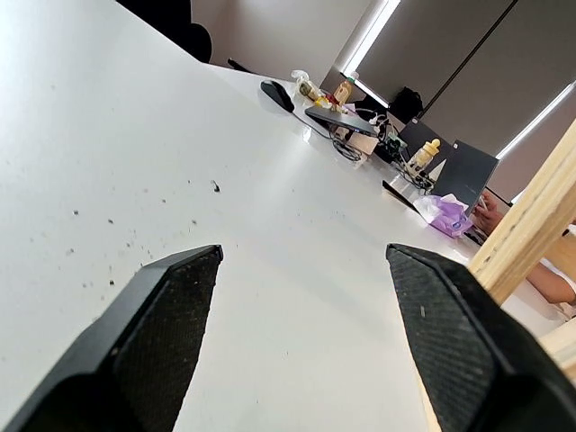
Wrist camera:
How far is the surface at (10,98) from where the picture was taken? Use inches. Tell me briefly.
Looking through the camera, the surface at (10,98) is about 6.8 in away.
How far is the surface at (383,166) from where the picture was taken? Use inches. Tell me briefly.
Looking through the camera, the surface at (383,166) is about 40.0 in away.
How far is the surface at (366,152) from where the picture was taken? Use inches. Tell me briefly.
Looking through the camera, the surface at (366,152) is about 38.2 in away.
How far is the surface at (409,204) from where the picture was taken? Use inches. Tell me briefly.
Looking through the camera, the surface at (409,204) is about 29.0 in away.
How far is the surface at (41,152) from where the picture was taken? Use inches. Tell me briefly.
Looking through the camera, the surface at (41,152) is about 6.2 in away.
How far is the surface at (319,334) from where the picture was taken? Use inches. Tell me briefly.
Looking through the camera, the surface at (319,334) is about 7.2 in away.
